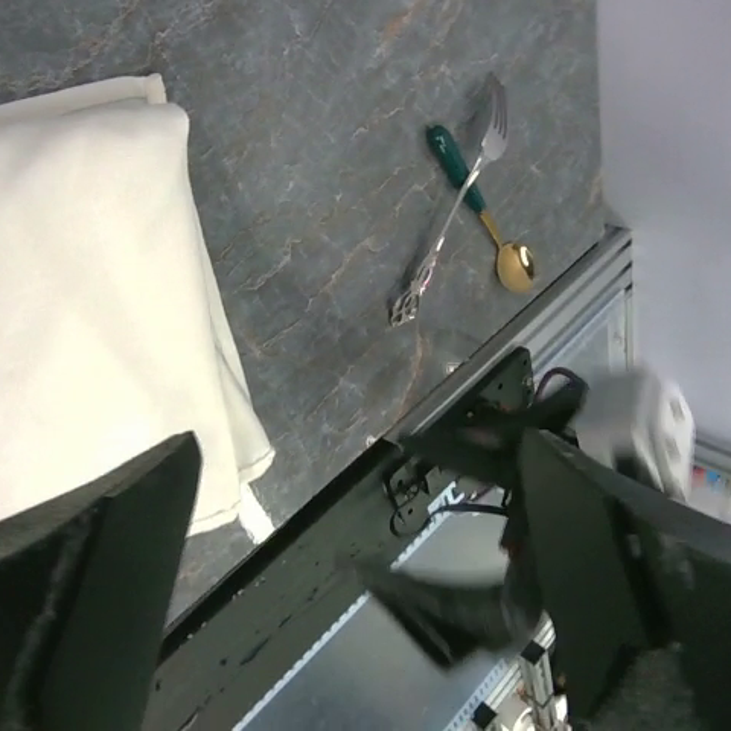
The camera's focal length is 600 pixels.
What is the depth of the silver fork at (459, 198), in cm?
45.7
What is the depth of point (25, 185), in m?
0.25
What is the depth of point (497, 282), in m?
0.53
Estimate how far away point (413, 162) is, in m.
0.42
